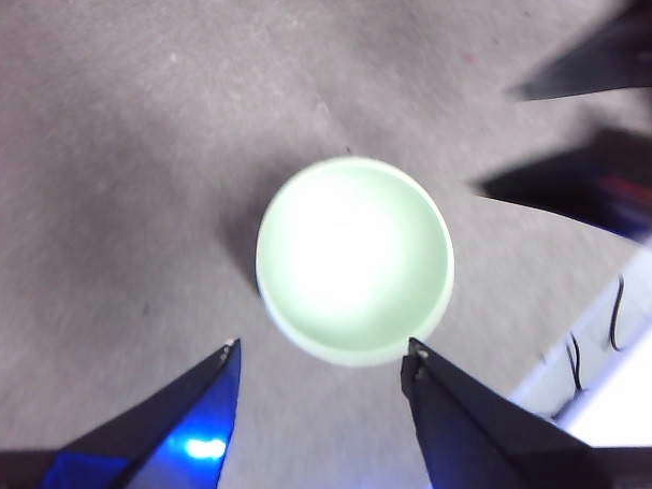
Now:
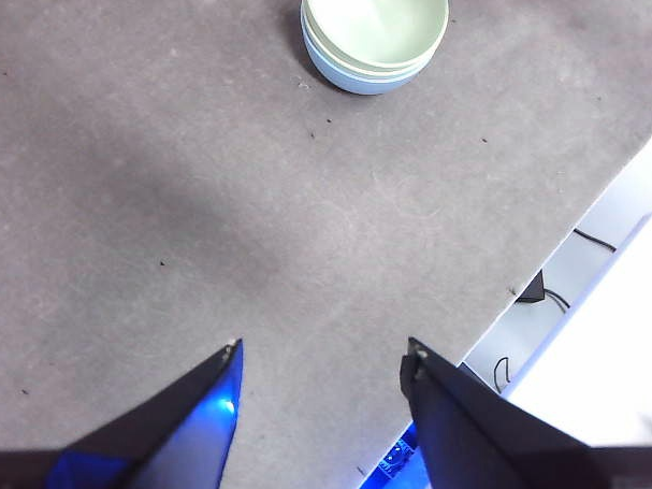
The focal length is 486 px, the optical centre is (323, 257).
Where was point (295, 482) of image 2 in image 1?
out of view
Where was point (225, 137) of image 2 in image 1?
[227, 162]
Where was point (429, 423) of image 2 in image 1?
on the gripper
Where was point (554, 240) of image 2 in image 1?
[590, 302]
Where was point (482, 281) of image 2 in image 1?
[509, 346]
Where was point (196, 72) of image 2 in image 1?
[198, 82]
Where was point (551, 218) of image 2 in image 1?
[588, 277]
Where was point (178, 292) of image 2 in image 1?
[163, 347]
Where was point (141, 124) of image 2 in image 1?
[130, 141]
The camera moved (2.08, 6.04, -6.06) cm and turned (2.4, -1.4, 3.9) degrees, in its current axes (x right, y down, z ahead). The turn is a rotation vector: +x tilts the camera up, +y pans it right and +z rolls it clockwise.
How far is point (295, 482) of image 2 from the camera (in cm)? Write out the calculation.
Match in image 1: out of view, so can't triangulate
Depth by eye ≈ 40.5 cm
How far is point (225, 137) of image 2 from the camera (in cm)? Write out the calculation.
Match in image 1: (227, 162)
Lens distortion: small
Without the rotation = (227, 162) rotated by (-2.4, 1.4, -3.9) degrees = (234, 190)
Parallax in y = 190 - 137 = 53 px
Pixels from centre = 190 - 257 = -67 px
Depth = (focal length · move down - pixels from centre · move ahead) / parallax = (486 · 6.04 - (-67) · (-6.06)) / 53 = (2935.44 - 406.02) / 53 = 2529.42 / 53 = 47.7 cm
